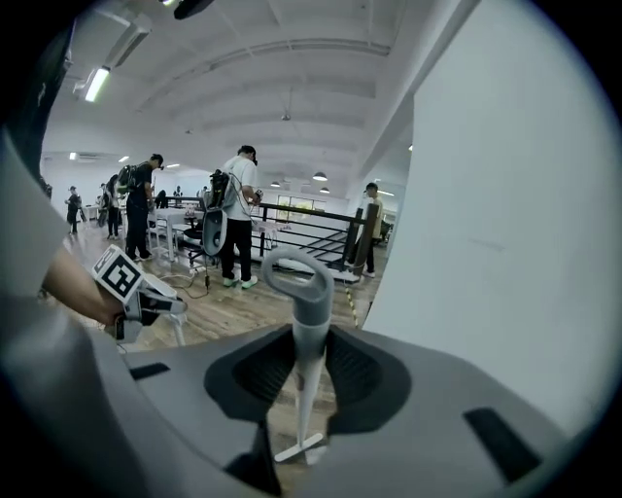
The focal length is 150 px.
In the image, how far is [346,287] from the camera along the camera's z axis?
2126 mm

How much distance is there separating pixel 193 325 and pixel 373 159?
3260 millimetres

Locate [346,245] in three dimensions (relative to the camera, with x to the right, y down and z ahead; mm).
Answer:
(518, -82, 2188)

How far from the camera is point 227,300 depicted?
1.38 m

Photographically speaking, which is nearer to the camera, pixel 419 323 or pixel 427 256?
pixel 419 323

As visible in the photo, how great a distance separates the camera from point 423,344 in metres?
0.44

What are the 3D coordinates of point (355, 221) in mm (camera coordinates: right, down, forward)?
(625, -433, 2068)

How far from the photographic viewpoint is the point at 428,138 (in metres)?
0.58

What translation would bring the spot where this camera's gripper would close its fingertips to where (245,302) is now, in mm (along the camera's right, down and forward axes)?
(-692, 481, 1313)

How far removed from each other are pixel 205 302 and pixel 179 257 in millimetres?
1389

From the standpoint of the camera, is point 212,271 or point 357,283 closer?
point 212,271

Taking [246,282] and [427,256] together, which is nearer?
[427,256]

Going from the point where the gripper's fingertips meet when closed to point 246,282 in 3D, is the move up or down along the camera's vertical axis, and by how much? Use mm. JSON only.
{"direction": "down", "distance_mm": 330}

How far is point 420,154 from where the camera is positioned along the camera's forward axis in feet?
2.23

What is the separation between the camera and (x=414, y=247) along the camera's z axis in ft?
2.27

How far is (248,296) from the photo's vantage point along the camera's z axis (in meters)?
1.52

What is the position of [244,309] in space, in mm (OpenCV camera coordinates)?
(-659, 572, 1303)

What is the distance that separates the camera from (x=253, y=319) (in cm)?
120.9

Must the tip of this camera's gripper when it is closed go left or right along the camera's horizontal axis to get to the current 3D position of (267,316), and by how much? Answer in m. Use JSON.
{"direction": "left", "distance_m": 0.411}

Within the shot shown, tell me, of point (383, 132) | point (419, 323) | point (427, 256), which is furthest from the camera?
point (383, 132)

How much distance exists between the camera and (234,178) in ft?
4.21

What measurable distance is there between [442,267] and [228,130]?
18.073 feet

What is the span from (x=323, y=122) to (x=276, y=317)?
447.2cm

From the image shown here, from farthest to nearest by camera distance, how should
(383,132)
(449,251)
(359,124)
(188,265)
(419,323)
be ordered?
(359,124) > (188,265) > (383,132) > (419,323) > (449,251)

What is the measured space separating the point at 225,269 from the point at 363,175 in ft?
11.34

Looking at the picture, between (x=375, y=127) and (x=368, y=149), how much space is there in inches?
17.60

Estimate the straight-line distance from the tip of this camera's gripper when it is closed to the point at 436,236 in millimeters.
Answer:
691
